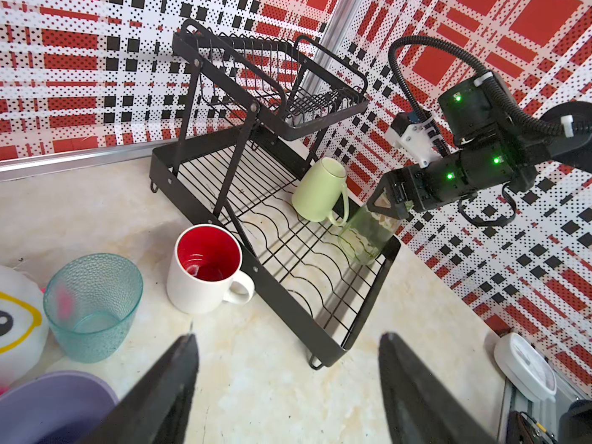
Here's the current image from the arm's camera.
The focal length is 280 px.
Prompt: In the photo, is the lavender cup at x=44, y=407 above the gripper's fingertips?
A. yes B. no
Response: B

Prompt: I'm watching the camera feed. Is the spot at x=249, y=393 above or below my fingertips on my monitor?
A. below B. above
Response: A

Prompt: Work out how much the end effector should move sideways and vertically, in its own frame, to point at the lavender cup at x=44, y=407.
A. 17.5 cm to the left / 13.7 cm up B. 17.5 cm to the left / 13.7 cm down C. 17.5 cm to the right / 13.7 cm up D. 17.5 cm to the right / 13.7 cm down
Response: B

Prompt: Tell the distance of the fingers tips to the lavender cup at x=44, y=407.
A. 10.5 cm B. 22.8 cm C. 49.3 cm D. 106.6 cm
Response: B

